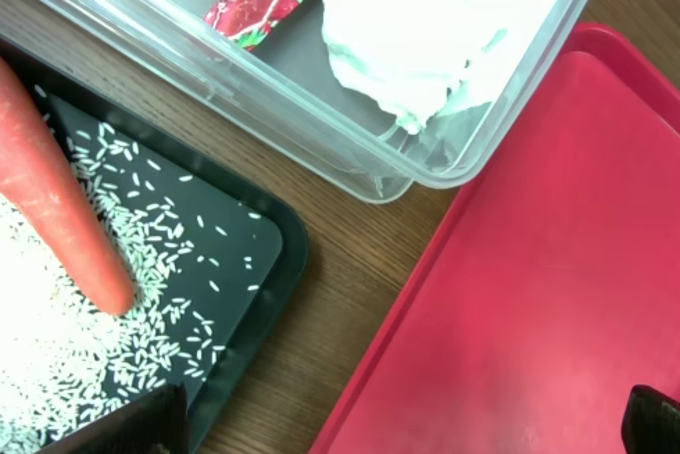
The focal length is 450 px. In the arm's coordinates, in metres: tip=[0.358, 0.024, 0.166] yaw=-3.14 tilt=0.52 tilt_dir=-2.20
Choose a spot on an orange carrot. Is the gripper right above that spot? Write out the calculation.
Orange carrot: at (14, 156)
Going straight down, the gripper lands at: (310, 294)
Error right in the image: about -0.126 m
Error up in the image: about 0.066 m
Image right, in the arm's axes = (cos(yaw), sin(yaw)) = (cos(-3.14), sin(-3.14)) = (-1.000, -0.002)
Image up, in the arm's axes = (-sin(yaw), cos(yaw)) = (0.002, -1.000)
Move = error right * image right + error up * image up = -0.126 * (-1.000, -0.002) + 0.066 * (0.002, -1.000) = (0.126, -0.066) m
Target = tip + move = (0.358, 0.024) + (0.126, -0.066) = (0.484, -0.042) m
Length of the move = sqrt(0.126^2 + (-0.066)^2) = 0.142 m
Lined up (within 0.02 m)? 0.142 >= 0.02, so no
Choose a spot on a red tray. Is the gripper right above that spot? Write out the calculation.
Red tray: at (604, 276)
Going straight down, the gripper lands at: (310, 294)
Error right in the image: about 0.210 m
Error up in the image: about 0.005 m
Image right, in the arm's axes = (cos(yaw), sin(yaw)) = (cos(-3.14), sin(-3.14)) = (-1.000, -0.002)
Image up, in the arm's axes = (-sin(yaw), cos(yaw)) = (0.002, -1.000)
Move = error right * image right + error up * image up = 0.210 * (-1.000, -0.002) + 0.005 * (0.002, -1.000) = (-0.210, -0.005) m
Target = tip + move = (0.358, 0.024) + (-0.210, -0.005) = (0.148, 0.019) m
Length of the move = sqrt((-0.210)^2 + (-0.005)^2) = 0.210 m
Lined up (within 0.02 m)? 0.210 >= 0.02, so no
